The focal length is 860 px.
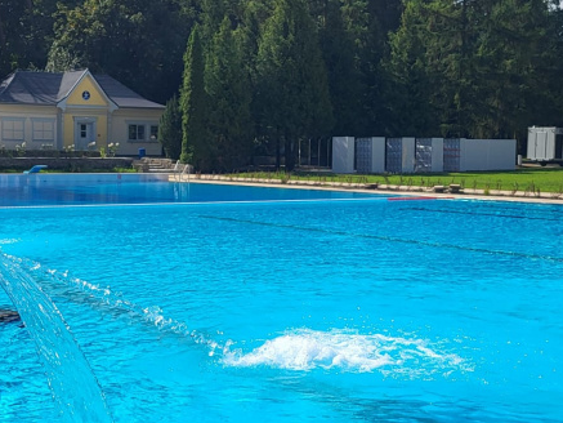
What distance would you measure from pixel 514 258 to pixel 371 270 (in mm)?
3080

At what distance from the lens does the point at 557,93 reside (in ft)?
195

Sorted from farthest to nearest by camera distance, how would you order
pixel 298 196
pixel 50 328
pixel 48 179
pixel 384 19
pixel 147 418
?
pixel 384 19 > pixel 48 179 > pixel 298 196 > pixel 50 328 > pixel 147 418

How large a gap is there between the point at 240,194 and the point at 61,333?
2229cm

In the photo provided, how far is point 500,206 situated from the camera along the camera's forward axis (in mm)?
25538

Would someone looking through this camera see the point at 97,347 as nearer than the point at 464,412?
No

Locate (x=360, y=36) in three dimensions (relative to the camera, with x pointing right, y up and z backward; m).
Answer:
(4.35, 9.87, -49.85)

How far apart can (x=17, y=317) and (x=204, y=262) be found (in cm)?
511

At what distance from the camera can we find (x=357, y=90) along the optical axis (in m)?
47.5

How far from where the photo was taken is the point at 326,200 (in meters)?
27.3

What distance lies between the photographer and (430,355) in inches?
335

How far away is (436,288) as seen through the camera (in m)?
12.2

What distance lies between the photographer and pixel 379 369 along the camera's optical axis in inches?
312

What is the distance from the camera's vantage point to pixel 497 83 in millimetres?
53598

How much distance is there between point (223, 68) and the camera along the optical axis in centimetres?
4022

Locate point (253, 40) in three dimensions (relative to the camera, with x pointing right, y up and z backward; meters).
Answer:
(-1.51, 8.81, -44.79)

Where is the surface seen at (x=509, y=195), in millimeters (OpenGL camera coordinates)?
(6924, 491, -27600)

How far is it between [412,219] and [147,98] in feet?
121

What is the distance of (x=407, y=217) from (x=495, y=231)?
3.36 meters

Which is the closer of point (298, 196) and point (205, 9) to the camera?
point (298, 196)

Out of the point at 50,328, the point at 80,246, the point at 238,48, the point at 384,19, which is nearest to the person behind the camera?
the point at 50,328

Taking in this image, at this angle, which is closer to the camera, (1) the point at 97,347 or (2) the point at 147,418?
(2) the point at 147,418

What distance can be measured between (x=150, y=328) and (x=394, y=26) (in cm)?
6188
